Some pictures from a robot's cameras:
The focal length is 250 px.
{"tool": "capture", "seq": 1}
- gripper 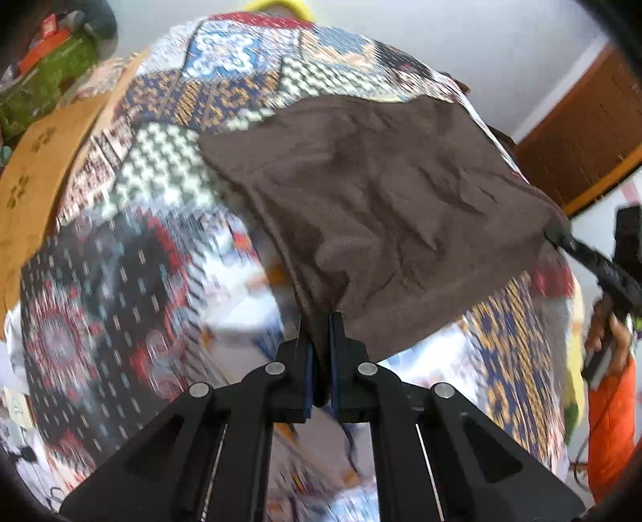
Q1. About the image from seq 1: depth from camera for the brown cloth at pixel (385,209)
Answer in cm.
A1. Estimated at 15.6 centimetres.

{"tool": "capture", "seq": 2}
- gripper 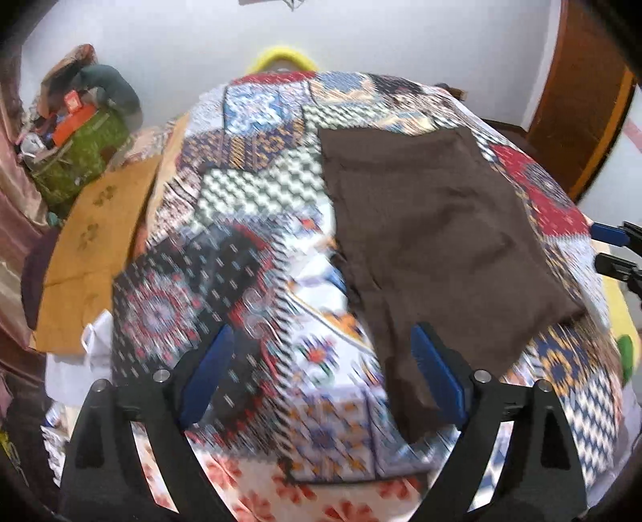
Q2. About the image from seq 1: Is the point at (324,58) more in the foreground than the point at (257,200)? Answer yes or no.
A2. No.

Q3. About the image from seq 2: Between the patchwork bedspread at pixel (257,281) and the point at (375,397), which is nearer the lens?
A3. The point at (375,397) is nearer.

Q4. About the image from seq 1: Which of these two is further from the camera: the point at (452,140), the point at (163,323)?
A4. The point at (452,140).

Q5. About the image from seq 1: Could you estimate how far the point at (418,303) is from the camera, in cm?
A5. It's 13.7 centimetres away.

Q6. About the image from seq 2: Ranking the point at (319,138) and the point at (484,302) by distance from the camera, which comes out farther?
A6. Farther: the point at (319,138)

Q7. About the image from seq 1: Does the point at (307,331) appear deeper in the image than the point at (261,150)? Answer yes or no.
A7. No.

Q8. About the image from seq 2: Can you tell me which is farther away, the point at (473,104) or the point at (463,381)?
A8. Probably the point at (473,104).

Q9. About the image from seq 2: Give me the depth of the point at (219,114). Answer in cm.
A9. Estimated at 47.3 centimetres.

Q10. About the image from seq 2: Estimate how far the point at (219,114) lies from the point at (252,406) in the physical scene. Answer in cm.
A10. I get 58.1 centimetres.

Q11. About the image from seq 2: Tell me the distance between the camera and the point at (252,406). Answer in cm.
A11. That's 17.3 centimetres.

